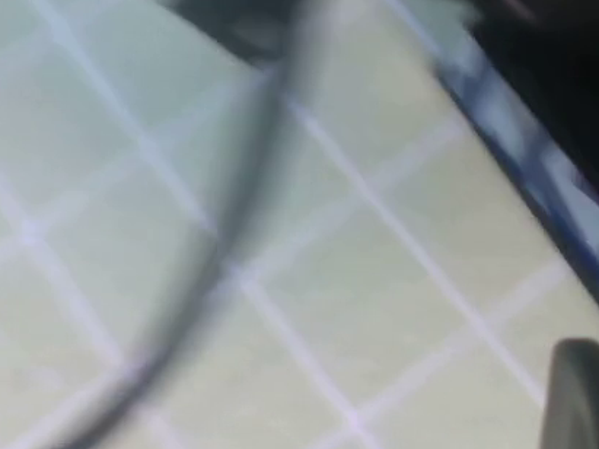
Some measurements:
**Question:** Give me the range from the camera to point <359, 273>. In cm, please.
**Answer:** about 23.1 centimeters

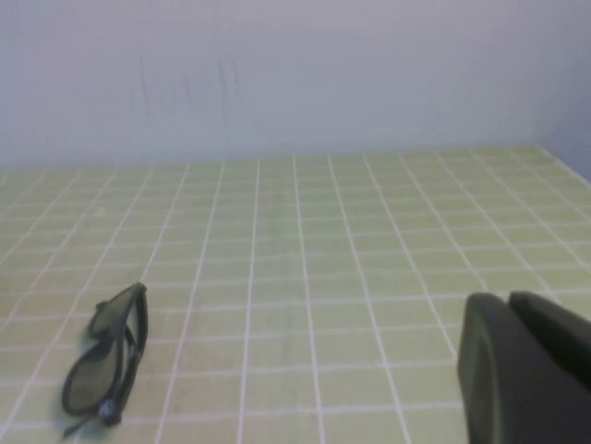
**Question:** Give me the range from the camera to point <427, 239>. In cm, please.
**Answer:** about 57.7 centimeters

